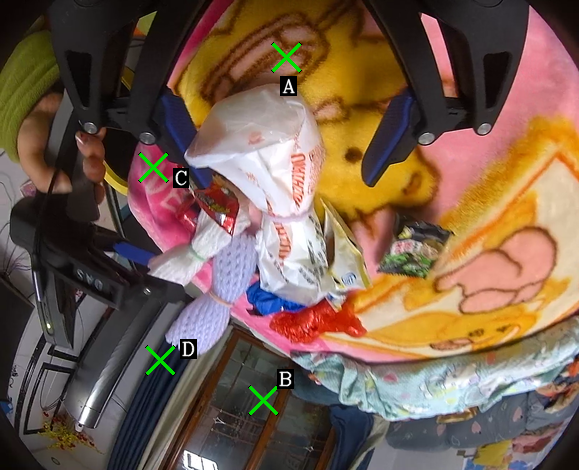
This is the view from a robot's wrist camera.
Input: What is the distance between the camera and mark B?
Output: about 77.9 inches
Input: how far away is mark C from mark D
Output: about 81.4 inches
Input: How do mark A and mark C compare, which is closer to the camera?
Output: mark A
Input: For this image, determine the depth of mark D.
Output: about 61.1 inches
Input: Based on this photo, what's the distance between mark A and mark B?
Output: about 105.1 inches
